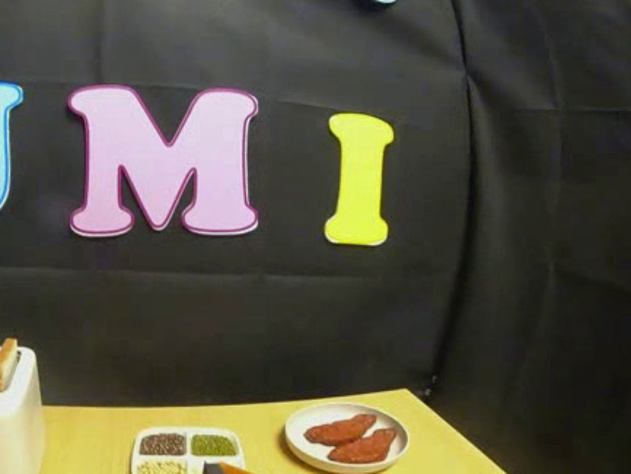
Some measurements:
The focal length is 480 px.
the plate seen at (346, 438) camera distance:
66.7 cm
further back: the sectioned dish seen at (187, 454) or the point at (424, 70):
the point at (424, 70)
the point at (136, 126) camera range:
76.3 cm
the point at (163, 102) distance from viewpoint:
78.7 cm
